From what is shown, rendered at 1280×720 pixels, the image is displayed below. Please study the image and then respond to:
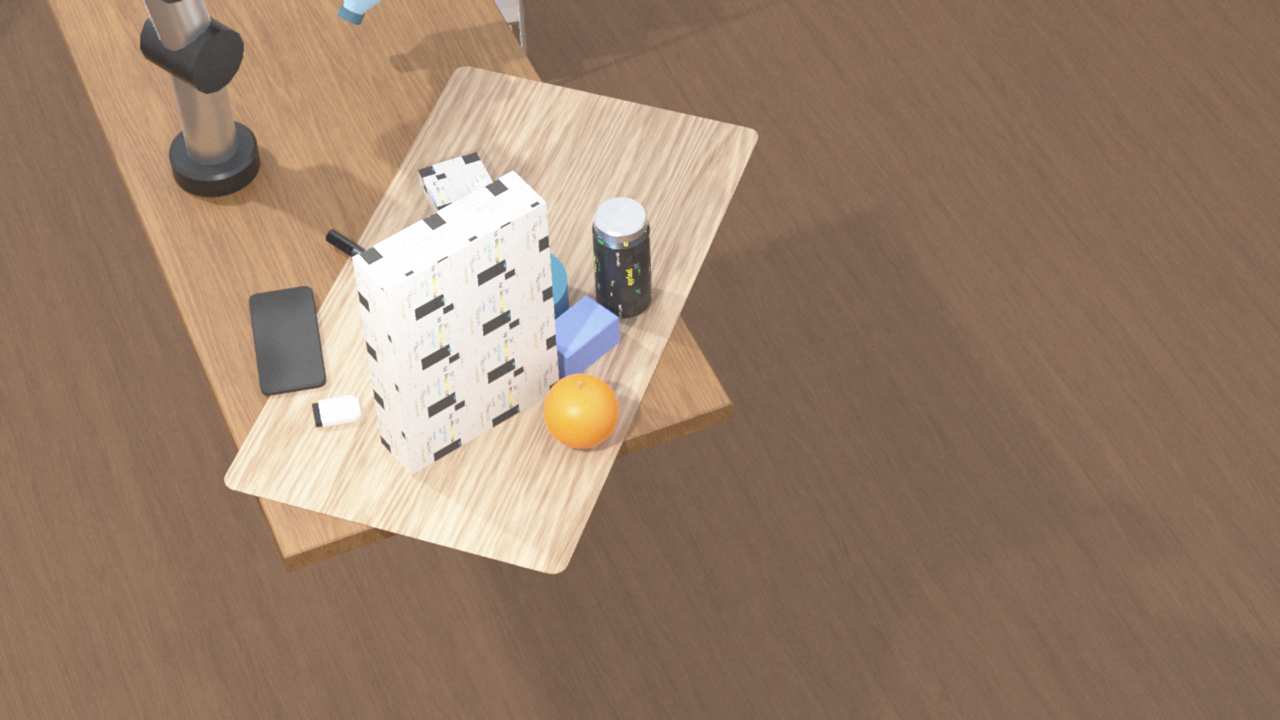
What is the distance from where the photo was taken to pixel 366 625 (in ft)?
12.18

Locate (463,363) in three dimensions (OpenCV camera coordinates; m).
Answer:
(-0.181, 0.004, 2.706)

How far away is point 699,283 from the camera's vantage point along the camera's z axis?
412.7 centimetres

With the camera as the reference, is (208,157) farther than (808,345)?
No

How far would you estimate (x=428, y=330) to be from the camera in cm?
263.5

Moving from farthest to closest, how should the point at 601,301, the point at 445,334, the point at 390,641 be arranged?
1. the point at 390,641
2. the point at 601,301
3. the point at 445,334

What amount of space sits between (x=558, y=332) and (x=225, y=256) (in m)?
0.42

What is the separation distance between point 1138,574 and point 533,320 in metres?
1.34

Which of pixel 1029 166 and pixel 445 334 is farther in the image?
pixel 1029 166

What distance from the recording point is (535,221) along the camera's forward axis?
2.64 m

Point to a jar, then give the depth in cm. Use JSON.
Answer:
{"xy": [622, 257], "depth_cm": 282.7}

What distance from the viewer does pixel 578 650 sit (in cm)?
367.6

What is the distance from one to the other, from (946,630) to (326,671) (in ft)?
2.84

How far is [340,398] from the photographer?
282.8cm

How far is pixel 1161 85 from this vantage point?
4.40 m

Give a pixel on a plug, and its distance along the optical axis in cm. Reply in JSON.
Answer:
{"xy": [336, 411], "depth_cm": 281.6}

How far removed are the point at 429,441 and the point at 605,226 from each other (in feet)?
0.98

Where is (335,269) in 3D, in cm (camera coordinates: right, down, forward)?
(-34.3, -10.2, 297.0)

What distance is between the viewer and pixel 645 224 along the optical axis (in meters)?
2.82
